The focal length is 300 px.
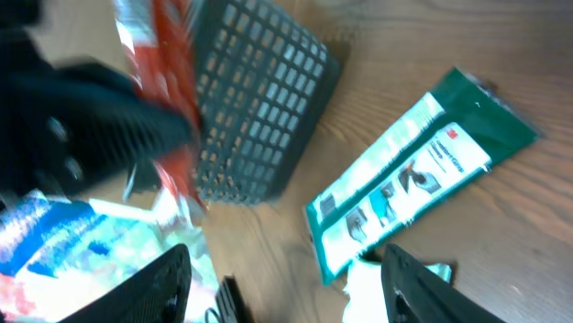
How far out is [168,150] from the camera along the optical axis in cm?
14.9

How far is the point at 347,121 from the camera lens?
50.5cm

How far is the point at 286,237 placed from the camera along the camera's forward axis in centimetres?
55.3

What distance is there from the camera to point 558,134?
25.6 cm

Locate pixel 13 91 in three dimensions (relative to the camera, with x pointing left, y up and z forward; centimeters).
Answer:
(11.8, 3.0, 12.6)

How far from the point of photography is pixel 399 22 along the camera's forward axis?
0.47 meters

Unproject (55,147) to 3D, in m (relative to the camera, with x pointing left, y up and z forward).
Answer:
(0.112, 0.007, 0.141)

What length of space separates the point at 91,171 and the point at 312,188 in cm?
41.2

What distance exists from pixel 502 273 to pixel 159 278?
0.963ft

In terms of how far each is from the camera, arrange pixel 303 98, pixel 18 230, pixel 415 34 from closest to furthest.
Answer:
pixel 415 34 → pixel 303 98 → pixel 18 230

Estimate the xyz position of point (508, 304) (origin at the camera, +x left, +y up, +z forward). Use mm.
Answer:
(-185, -119, 248)

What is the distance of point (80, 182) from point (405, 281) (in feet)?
0.52

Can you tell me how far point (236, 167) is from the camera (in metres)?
0.54

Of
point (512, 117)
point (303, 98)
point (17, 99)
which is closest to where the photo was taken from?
point (17, 99)

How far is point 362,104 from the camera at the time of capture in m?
0.49

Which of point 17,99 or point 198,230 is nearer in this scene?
point 17,99

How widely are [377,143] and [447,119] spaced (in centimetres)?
10.2

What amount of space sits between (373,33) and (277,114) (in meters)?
0.22

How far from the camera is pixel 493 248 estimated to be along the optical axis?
26.9 centimetres

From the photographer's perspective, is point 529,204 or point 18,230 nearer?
point 529,204

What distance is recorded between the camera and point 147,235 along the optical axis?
983 millimetres

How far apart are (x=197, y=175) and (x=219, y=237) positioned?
37.5 cm

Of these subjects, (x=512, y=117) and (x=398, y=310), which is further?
(x=512, y=117)
